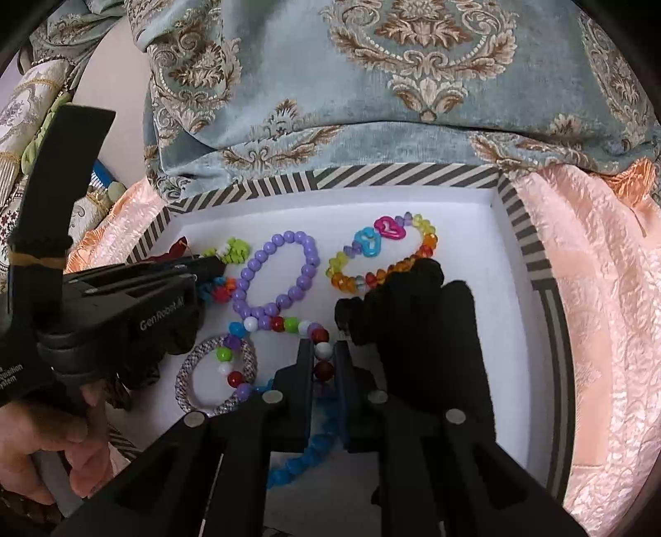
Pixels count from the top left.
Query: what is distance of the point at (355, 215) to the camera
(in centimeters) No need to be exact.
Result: 19 cm.
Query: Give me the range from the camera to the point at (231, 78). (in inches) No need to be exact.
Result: 10 in.
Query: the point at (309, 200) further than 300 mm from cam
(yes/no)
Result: No.
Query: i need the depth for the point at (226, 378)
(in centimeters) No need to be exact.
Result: 14 cm.
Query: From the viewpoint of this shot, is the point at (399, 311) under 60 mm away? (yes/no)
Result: No.
